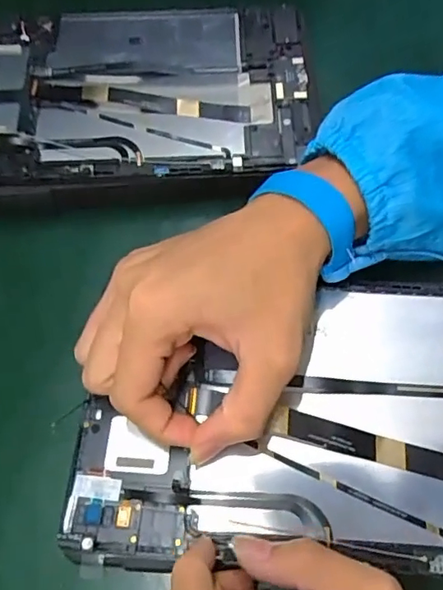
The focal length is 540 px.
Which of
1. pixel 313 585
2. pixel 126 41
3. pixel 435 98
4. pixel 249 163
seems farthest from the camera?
pixel 126 41

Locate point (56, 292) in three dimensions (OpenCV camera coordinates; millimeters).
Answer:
(-108, -1, 359)

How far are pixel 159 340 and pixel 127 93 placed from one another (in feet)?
0.690

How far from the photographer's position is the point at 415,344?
399 millimetres

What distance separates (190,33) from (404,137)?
0.198m

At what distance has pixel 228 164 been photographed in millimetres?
343

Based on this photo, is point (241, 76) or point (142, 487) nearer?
point (142, 487)

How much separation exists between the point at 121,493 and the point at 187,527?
1.45 inches

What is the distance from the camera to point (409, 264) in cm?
31.8

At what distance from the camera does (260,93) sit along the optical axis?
14.48 inches

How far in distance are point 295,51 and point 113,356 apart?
0.256 metres

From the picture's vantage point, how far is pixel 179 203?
357mm

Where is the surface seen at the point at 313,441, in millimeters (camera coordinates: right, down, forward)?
(47, 74, 265)

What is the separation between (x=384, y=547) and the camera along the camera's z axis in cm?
24.4

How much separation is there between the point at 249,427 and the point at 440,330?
22.2 centimetres

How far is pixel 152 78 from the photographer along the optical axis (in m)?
0.379

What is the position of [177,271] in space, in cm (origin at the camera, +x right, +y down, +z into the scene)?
(-2.0, -1.1, 24.5)

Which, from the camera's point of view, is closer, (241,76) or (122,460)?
(122,460)

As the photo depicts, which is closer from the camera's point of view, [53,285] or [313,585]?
[313,585]

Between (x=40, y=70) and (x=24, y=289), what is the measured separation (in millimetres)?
154

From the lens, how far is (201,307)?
240 millimetres

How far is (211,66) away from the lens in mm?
383

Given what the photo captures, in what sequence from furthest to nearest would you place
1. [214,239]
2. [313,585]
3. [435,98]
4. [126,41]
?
1. [126,41]
2. [435,98]
3. [214,239]
4. [313,585]
